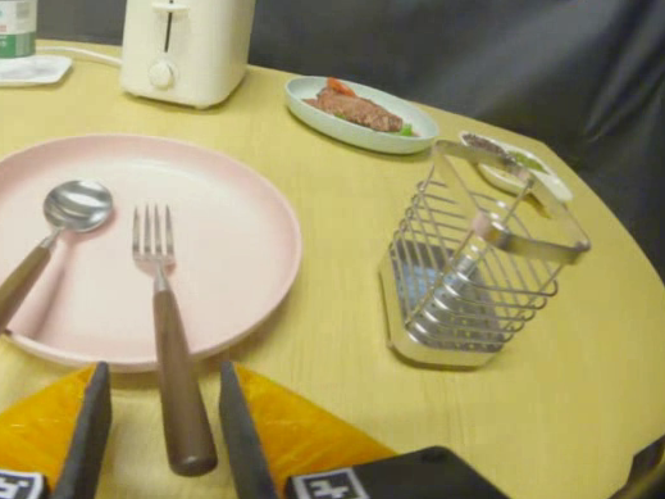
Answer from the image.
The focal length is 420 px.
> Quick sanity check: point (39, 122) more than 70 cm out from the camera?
no
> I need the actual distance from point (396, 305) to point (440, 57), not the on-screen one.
~71.2 cm
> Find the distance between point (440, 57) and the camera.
~74.5 cm
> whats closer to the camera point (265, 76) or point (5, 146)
point (5, 146)
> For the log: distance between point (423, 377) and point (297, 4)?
~73.8 cm
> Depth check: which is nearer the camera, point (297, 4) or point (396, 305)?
point (396, 305)
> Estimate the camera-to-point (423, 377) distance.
~22.1 cm
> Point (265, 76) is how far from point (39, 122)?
~40.0 cm
